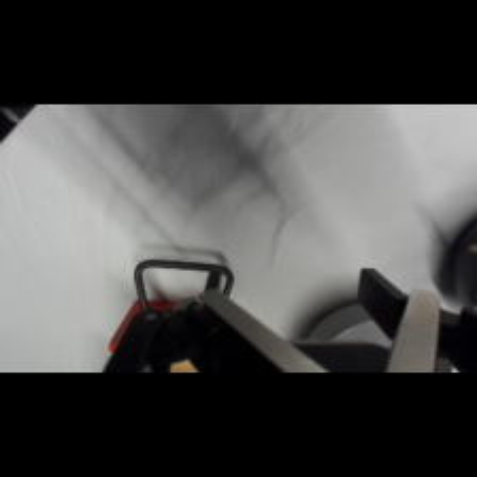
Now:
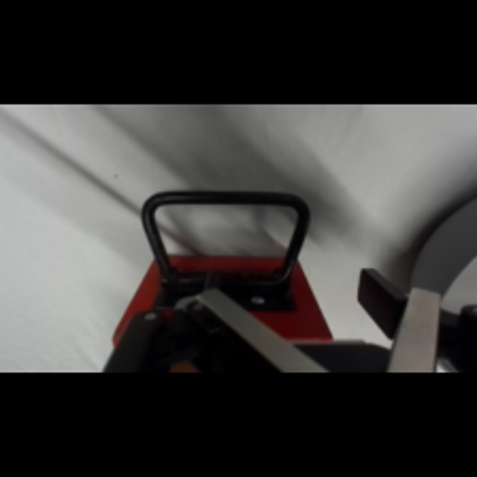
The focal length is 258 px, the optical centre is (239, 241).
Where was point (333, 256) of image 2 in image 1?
hidden
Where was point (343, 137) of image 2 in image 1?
[263, 267]
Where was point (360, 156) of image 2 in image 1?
[272, 278]
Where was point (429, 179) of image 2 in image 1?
[311, 295]
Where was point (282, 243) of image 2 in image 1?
hidden
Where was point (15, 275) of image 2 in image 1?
[33, 322]
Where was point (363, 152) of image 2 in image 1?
[274, 276]
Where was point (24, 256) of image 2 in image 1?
[45, 310]
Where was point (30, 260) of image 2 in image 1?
[49, 313]
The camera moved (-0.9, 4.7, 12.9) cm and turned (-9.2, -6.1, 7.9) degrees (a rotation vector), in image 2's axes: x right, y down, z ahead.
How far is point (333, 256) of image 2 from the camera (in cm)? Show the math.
In image 1: hidden, so can't triangulate
Depth by eye: about 21.9 cm
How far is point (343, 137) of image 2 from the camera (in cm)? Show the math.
In image 1: (263, 267)
Lens distortion: small
Corrected for the turn = (263, 267) rotated by (9.2, 6.1, -7.9) degrees = (292, 220)
Disparity in y = 220 - 137 = 83 px
Pixels from centre = 220 - 241 = -21 px
Depth = (focal length * move down - pixels from centre * move ahead) / disparity = (258 * 4.7 - (-21) * 12.9) / 83 = (1212.6 - (-270.9)) / 83 = 1483.5 / 83 = 17.9 cm
